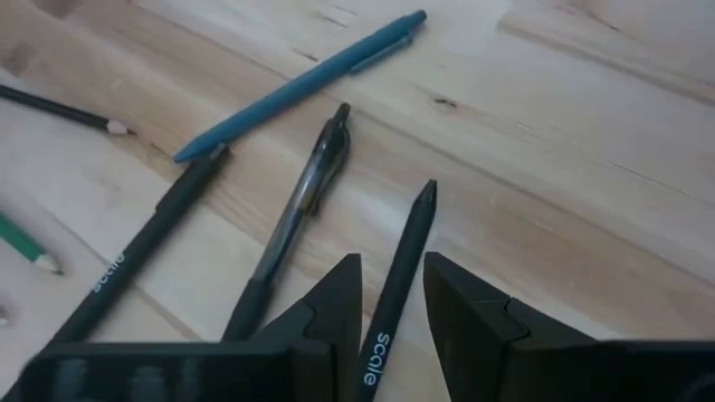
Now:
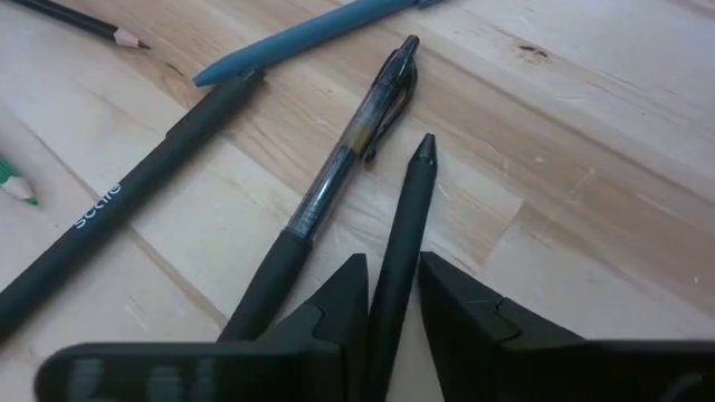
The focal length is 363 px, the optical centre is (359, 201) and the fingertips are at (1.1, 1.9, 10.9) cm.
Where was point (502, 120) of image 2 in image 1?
[421, 166]
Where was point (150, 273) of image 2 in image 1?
[154, 320]
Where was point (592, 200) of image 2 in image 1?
[493, 227]
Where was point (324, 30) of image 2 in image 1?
[276, 105]
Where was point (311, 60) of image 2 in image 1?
[266, 130]
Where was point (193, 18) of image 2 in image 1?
[170, 102]
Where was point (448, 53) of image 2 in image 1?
[376, 112]
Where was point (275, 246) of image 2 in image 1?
[246, 290]
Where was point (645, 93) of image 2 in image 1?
[535, 131]
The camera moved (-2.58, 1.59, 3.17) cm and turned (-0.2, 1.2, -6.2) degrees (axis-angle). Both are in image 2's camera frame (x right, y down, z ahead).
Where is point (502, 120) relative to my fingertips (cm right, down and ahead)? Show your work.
In image 1: (421, 166)
Lens distortion: small
Corrected for the turn = (421, 166) rotated by (0.2, -1.2, 6.2) degrees = (417, 171)
Shift in x = 417 - 502 = -85 px
Pixels from centre = 417 - 359 = 58 px
Depth = (focal length · move right - pixels from centre · move ahead) / shift = (363 · (-2.58) - 58 · 3.17) / (-85) = (-936.54 - 183.86) / (-85) = -1120.4 / (-85) = 13.2 cm
Right of the camera = (x - centre x) · depth / focal length = (502 - 359) · 13.2 / 363 = 5.2 cm
Down from the camera = (y - centre y) · depth / focal length = (120 - 201) · 13.2 / 363 = -2.9 cm
Offset = (right, down, depth) - fingertips = (5.2, -2.9, 13.2) - (1.1, 1.9, 10.9) = (4.1, -4.8, 2.3) cm
If I closed now, would that point be between the fingertips? no
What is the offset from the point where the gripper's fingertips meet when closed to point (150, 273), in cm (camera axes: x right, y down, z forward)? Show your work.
In image 1: (154, 320)
Lens distortion: small
Corrected for the turn = (154, 320) rotated by (0.2, -1.2, 6.2) degrees = (132, 297)
Shift in y = 297 - 273 = 24 px
Pixels from centre = 297 - 201 = 96 px
Depth = (focal length · move down - pixels from centre · move ahead) / shift = (363 · 1.59 - 96 · 3.17) / 24 = (577.17 - 304.32) / 24 = 272.85 / 24 = 11.4 cm
Right of the camera = (x - centre x) · depth / focal length = (150 - 359) · 11.4 / 363 = -6.6 cm
Down from the camera = (y - centre y) · depth / focal length = (273 - 201) · 11.4 / 363 = 2.3 cm
Offset = (right, down, depth) - fingertips = (-6.6, 2.3, 11.4) - (1.1, 1.9, 10.9) = (-7.7, 0.4, 0.5) cm
If I closed now, would that point be between the fingertips? no
